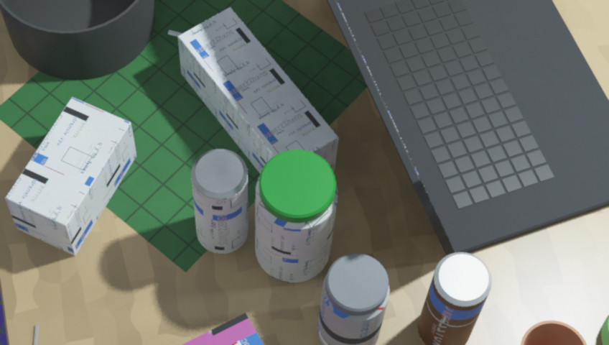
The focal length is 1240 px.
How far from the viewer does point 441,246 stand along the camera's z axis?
50.43 inches

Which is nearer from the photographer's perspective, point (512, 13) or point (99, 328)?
point (99, 328)

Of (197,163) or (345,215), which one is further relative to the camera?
(345,215)

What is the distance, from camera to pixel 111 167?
1.254m

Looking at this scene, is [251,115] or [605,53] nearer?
[251,115]

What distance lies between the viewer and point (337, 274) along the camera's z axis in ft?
3.685

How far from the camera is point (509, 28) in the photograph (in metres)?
1.397

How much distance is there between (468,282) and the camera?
3.665 ft

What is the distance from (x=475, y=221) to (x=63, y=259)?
42.5cm

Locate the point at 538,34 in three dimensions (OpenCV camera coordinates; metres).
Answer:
(0.264, -0.155, 1.395)

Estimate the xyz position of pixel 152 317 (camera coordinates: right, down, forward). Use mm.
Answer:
(-151, 144, 1233)

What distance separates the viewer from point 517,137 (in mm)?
1331

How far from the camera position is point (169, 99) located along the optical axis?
1.351 meters

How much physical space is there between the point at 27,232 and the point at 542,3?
629 millimetres

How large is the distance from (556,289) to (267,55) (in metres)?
0.383

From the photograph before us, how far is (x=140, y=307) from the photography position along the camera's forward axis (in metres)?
1.237

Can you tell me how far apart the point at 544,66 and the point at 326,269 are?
345 mm
